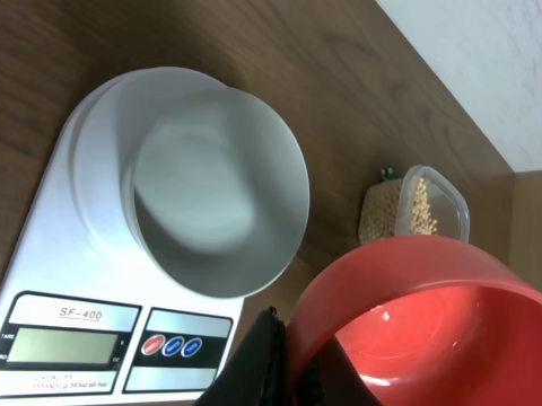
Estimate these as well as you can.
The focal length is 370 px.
If the arm was aimed at the display but stopped at the red cup, on which side of its target did it miss, right or left?
[1] right [2] left
[1] right

Suppose the display got nudged directly away from the red cup. Would it move to the right or left in the image?
[1] right [2] left
[2] left

Considering only the red cup and the display, is the display in the foreground or the background?
[1] the background [2] the foreground
[1] the background

If the scale near (103, 336) were pushed to the right in the image, would it end up nearer the photo's centre?
[1] yes [2] no
[1] yes

Would it be a mistake to say the display is farther from the camera than the red cup?
[1] yes [2] no
[2] no

